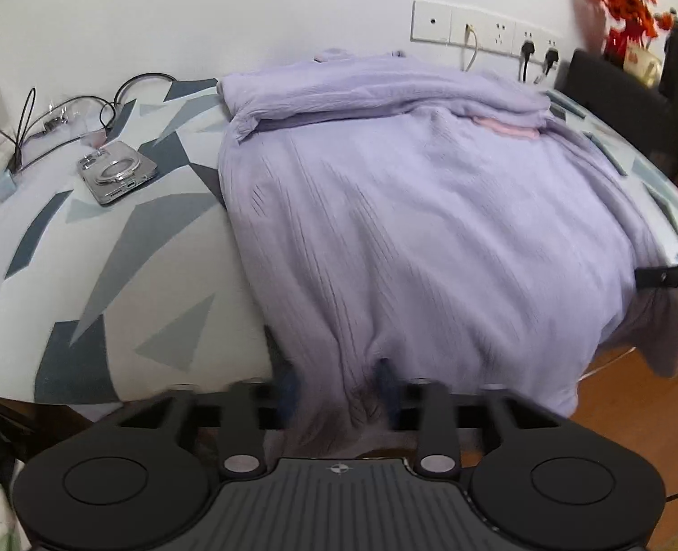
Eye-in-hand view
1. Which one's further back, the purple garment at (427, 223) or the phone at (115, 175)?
The phone sits farther back.
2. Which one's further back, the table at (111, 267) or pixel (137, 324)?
The table at (111, 267) sits farther back.
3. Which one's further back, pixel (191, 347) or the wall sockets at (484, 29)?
The wall sockets at (484, 29) sits farther back.
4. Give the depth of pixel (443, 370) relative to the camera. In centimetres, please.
Roughly 16.2cm.
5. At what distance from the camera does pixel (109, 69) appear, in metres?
It's roughly 0.445m from the lens.
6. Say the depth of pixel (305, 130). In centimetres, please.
Estimated at 32.3cm.
